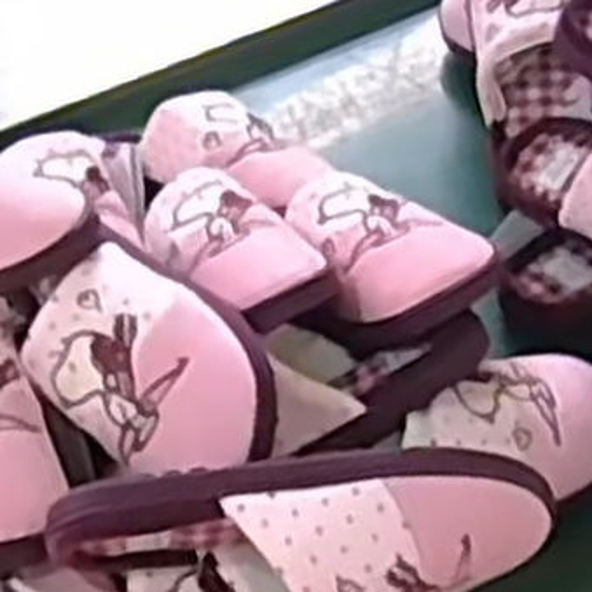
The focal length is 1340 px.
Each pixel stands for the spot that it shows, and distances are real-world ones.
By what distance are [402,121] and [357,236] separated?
13.21 inches

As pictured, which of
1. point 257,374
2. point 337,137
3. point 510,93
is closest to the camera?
point 257,374

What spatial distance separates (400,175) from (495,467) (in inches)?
18.59

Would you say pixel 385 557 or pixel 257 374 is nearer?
pixel 385 557

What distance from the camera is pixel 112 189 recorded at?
3.076 feet

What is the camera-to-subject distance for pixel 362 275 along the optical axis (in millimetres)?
777

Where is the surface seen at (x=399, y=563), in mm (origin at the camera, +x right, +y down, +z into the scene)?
(47, 123, 613)

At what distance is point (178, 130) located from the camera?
937mm

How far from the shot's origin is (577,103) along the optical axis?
0.97 m

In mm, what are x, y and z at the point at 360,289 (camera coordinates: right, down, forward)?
(37, -4, 773)

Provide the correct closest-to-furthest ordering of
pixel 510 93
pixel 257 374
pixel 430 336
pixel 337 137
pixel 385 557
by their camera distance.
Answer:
pixel 385 557, pixel 257 374, pixel 430 336, pixel 510 93, pixel 337 137

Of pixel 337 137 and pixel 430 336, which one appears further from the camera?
pixel 337 137

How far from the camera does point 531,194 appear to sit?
0.91 metres

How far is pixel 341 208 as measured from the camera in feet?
2.70

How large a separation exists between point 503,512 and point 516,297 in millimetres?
291

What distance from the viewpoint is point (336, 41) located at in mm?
1150

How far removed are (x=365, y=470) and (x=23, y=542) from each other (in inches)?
6.89

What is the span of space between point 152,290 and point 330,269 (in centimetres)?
11.5

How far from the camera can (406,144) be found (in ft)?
3.61

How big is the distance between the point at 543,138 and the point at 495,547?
0.37m

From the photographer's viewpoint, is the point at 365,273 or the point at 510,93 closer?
the point at 365,273

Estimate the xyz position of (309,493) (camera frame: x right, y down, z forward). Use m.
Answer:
(0.007, 0.091, 0.617)

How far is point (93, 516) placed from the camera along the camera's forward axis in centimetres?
62.3
